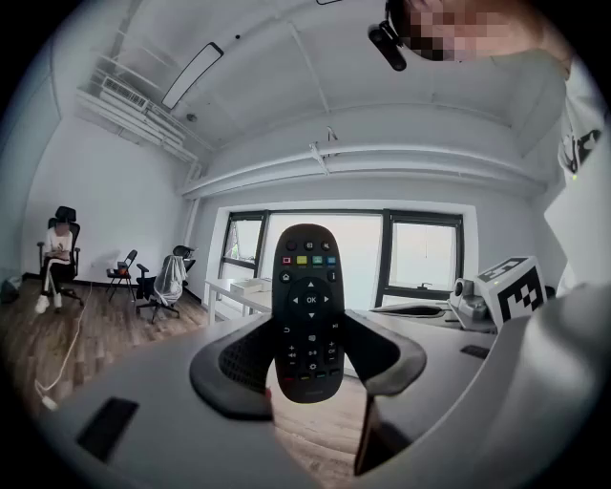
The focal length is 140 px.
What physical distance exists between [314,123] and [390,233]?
1.74 m

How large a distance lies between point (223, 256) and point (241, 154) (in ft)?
6.03

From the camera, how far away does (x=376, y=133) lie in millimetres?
1290

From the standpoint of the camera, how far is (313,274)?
103 mm

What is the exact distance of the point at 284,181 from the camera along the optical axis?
1.71m

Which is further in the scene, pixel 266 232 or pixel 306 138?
pixel 266 232

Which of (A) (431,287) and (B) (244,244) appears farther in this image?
(B) (244,244)

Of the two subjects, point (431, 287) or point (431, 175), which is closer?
point (431, 175)

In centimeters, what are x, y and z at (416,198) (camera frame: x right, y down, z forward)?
(103.9, -43.2, 113.6)

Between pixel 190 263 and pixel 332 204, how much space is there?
2.00 meters

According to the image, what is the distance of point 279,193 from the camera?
1.77 metres

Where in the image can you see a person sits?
(56, 249)

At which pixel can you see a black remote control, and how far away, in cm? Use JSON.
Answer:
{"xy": [307, 310], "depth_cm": 9.9}

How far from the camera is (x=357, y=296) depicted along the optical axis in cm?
153.3

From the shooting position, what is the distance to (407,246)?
1371 mm

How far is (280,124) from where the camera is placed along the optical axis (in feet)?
6.19

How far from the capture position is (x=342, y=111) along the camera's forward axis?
1496mm

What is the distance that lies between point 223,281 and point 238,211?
1.47 m

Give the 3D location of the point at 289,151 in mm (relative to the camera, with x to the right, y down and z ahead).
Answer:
(-153, -833, 1163)
